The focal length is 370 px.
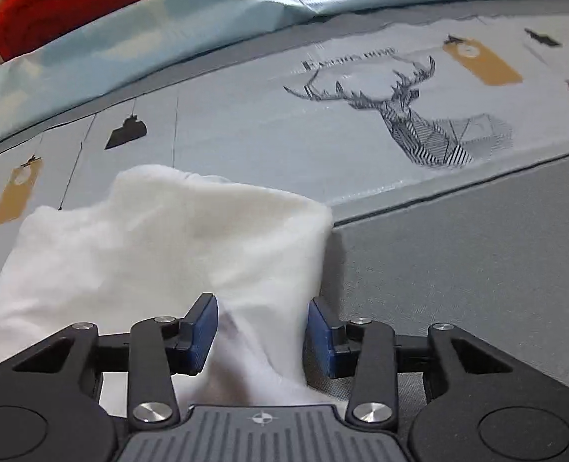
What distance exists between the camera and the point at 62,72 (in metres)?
0.574

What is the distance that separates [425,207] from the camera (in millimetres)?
268

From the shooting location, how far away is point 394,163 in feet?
0.999

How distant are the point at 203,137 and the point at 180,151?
29mm

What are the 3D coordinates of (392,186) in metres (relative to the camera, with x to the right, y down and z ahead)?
(0.085, -0.035, 0.288)

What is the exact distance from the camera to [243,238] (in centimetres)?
19.3

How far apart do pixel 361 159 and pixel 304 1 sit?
386 millimetres

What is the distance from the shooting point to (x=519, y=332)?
191 millimetres

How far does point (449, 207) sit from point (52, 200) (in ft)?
1.304

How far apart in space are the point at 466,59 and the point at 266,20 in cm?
30.8

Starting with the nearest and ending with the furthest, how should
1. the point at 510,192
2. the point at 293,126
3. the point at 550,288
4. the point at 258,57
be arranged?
1. the point at 550,288
2. the point at 510,192
3. the point at 293,126
4. the point at 258,57

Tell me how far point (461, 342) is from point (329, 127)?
0.295m

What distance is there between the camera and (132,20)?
1.968 feet

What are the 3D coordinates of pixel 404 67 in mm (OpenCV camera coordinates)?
(145, -192, 403)

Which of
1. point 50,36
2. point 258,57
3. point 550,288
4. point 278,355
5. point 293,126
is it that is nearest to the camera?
point 278,355

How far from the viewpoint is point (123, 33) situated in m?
0.603

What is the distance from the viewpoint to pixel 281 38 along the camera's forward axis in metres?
0.511

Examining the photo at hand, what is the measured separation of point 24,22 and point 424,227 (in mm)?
825

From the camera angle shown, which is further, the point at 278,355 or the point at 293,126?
the point at 293,126

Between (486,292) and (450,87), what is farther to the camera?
(450,87)

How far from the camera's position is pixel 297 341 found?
0.161 metres

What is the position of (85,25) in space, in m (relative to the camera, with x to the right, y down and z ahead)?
(-0.394, -0.410, 0.595)

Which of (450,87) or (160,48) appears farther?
(160,48)
